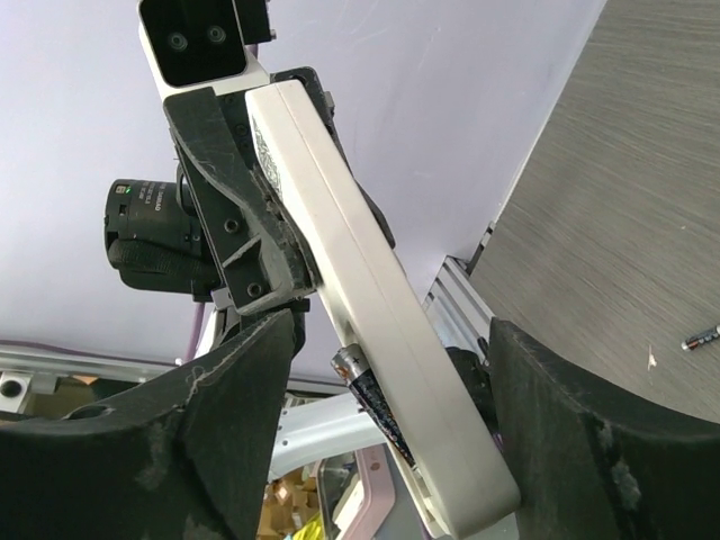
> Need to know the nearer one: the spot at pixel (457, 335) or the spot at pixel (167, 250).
the spot at pixel (167, 250)
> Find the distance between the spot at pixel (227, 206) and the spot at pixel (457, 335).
56.9 centimeters
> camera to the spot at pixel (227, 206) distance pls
21.7 centimeters
